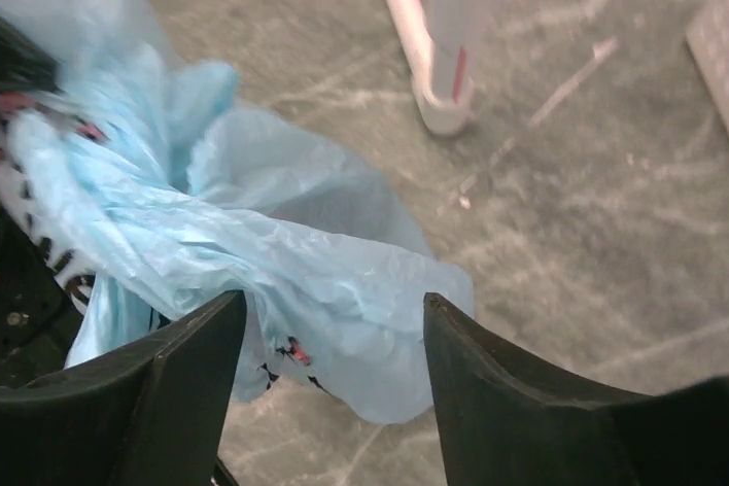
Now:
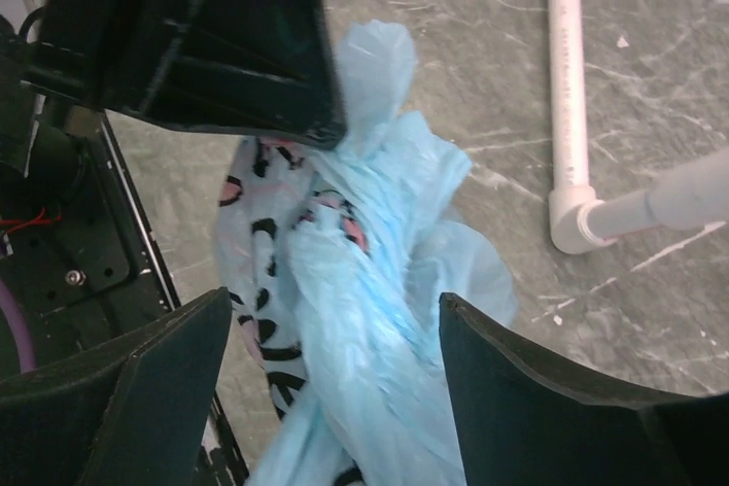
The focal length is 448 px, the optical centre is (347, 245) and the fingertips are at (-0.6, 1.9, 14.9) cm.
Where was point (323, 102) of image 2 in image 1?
out of view
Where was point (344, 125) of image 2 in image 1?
[44, 60]
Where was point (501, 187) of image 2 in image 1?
[369, 103]
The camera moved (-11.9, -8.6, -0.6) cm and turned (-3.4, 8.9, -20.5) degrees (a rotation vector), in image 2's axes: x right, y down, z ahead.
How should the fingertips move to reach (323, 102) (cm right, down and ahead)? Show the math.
Match in image 1: out of view, so can't triangulate
Depth by eye ≈ 15.2 cm
Right of the camera = (x - centre x) · depth / focal length = (323 - 347) · 15.2 / 448 = -0.8 cm
Down from the camera = (y - centre y) · depth / focal length = (102 - 245) · 15.2 / 448 = -4.9 cm
From the fingertips = (right, down, depth) - fingertips = (-0.8, -4.9, 15.2) - (-0.6, 1.9, 14.9) = (-0.2, -6.8, 0.3) cm
If I closed now, would that point be between the fingertips? no
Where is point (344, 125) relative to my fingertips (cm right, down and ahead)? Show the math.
Match in image 1: (44, 60)
Lens distortion: small
With the camera's turn undone = (44, 60) rotated by (3.4, -8.9, 20.5) degrees = (25, -120)
Parallax in x = 25 - 344 = -319 px
Pixels from centre = 25 - 347 = -322 px
Depth = (focal length · move right - pixels from centre · move ahead) / parallax = (448 · (-11.9) - (-322) · (-0.6)) / (-319) = (-5331.2 - 193.2) / (-319) = -5524.4 / (-319) = 17.3 cm
Right of the camera = (x - centre x) · depth / focal length = (344 - 347) · 17.3 / 448 = -0.1 cm
Down from the camera = (y - centre y) · depth / focal length = (125 - 245) · 17.3 / 448 = -4.6 cm
From the fingertips = (right, down, depth) - fingertips = (-0.1, -4.6, 17.3) - (-0.6, 1.9, 14.9) = (0.5, -6.5, 2.4) cm
If I closed now, would that point be between the fingertips? no
